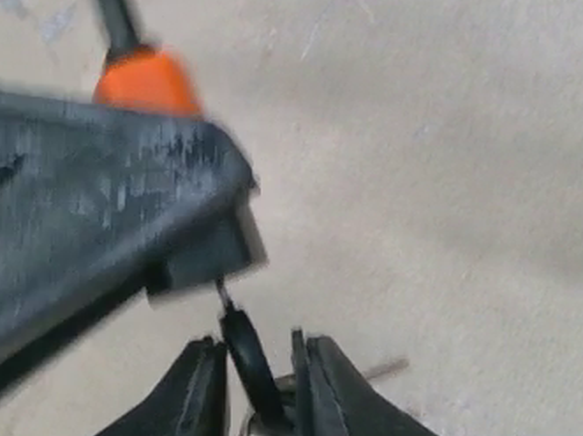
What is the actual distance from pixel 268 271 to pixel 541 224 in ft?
0.340

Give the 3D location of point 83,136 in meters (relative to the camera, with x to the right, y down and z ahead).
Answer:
(-0.032, -0.013, 0.118)

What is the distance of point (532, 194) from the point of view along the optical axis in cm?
24.3

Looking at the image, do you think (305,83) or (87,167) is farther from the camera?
(305,83)

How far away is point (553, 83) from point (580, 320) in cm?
7.4

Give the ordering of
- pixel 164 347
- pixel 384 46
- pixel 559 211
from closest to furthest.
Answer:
pixel 559 211 < pixel 384 46 < pixel 164 347

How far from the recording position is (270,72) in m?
0.293

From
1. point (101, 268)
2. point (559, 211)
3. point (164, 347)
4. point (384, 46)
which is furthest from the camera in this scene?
point (164, 347)

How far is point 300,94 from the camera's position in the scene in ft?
0.940

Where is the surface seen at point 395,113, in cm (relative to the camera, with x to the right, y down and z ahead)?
(3.6, -3.7, 26.7)

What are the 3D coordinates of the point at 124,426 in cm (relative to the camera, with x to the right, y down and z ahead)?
(-2.0, 2.5, 9.4)

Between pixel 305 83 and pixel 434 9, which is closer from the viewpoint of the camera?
pixel 434 9

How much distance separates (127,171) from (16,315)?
27 mm

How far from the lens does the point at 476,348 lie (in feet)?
0.831

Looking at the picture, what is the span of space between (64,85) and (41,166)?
0.823ft

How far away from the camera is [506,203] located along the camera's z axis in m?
0.248

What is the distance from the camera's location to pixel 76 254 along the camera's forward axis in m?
0.115

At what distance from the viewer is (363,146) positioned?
27.3cm

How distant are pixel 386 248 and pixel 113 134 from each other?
0.164 m

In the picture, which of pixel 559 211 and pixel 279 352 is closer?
pixel 559 211

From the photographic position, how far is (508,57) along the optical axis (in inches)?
9.70

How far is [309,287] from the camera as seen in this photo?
0.937ft

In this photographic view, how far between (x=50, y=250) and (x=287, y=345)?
0.185 m
